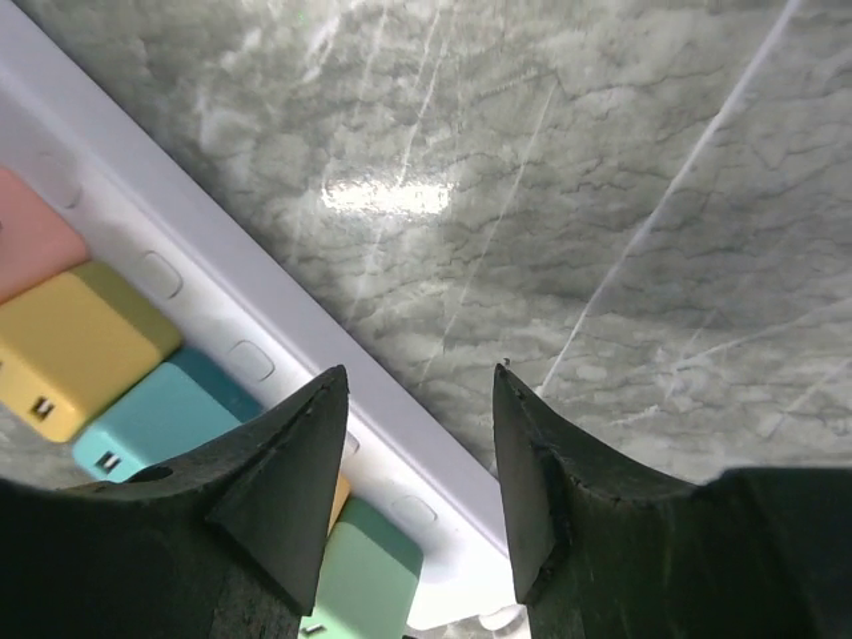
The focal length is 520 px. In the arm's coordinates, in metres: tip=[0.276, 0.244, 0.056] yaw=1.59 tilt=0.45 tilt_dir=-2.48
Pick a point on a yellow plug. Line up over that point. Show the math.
Yellow plug: at (81, 336)
Spot straight below the gripper: (457, 309)
Offset right in the image: about -0.101 m
Offset up in the image: about 0.009 m (measured parallel to the ground, though from here the point appears below the landing spot)
Image right, in the arm's axes = (cos(yaw), sin(yaw)) = (cos(1.59), sin(1.59)) = (-0.019, 1.000)
Image up, in the arm's axes = (-sin(yaw), cos(yaw)) = (-1.000, -0.019)
Move = offset right * image right + offset up * image up = -0.101 * (-0.019, 1.000) + 0.009 * (-1.000, -0.019) = (-0.007, -0.101) m
New position = tip + move = (0.276, 0.244) + (-0.007, -0.101) = (0.269, 0.143) m
Distance to move = sqrt((-0.007)^2 + (-0.101)^2) = 0.101 m
Already lined up (within 0.02 m)? 0.101 >= 0.02, so no
